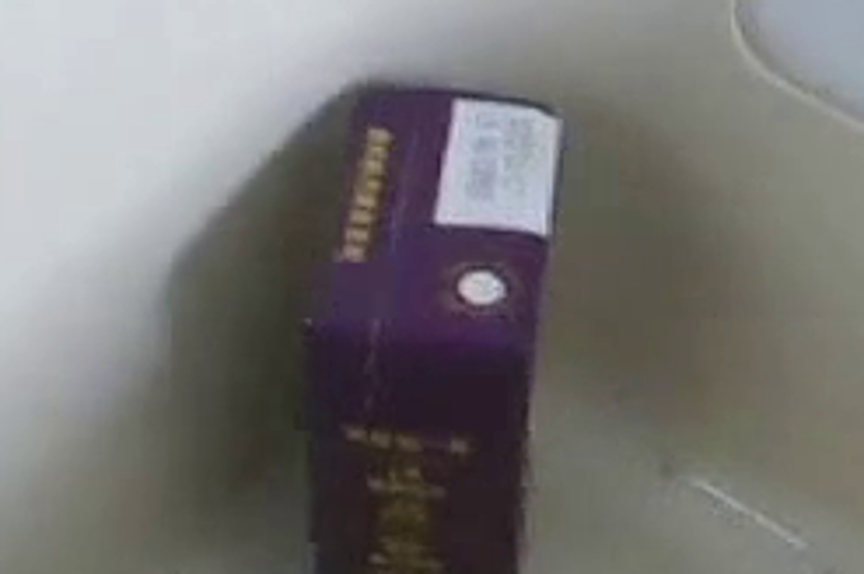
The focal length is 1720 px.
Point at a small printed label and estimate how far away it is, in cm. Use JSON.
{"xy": [501, 145], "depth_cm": 23.8}
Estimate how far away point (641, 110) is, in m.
0.263
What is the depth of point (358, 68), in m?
0.238
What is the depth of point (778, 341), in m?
0.285
